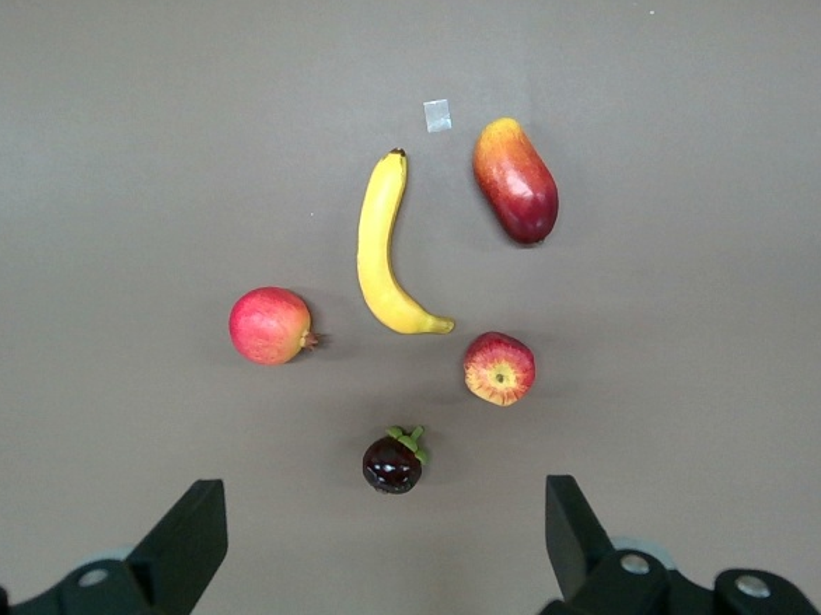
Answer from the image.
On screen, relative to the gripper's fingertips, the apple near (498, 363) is higher.
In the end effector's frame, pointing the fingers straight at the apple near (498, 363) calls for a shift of 0.08 meters right and 0.04 meters down.
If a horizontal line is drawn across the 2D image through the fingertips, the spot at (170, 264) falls above it.
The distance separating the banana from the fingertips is 0.37 meters.
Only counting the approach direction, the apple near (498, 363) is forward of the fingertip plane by 0.35 meters.
